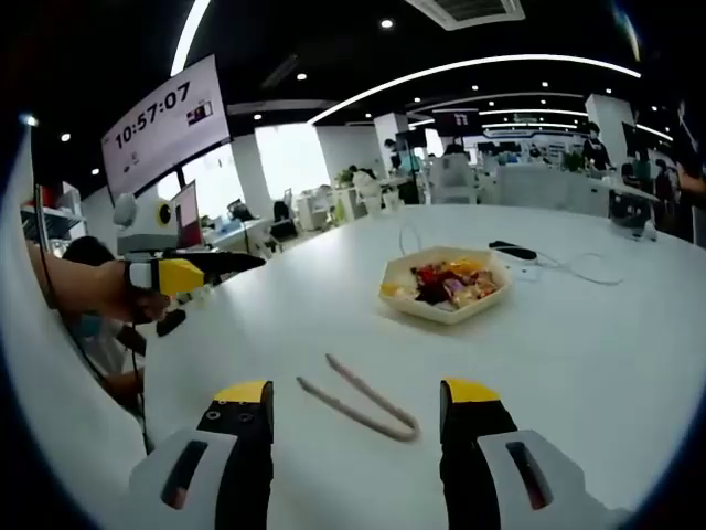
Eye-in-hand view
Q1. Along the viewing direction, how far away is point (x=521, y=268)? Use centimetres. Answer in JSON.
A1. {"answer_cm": 35.3}

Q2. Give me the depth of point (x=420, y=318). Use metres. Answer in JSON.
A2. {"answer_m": 0.309}

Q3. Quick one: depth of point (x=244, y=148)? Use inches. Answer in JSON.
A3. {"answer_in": 162.0}

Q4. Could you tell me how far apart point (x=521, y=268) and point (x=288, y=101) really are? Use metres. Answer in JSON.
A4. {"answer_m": 4.775}

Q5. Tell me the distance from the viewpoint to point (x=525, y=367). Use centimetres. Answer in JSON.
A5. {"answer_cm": 18.4}

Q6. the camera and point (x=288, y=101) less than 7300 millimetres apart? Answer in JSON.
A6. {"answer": true}

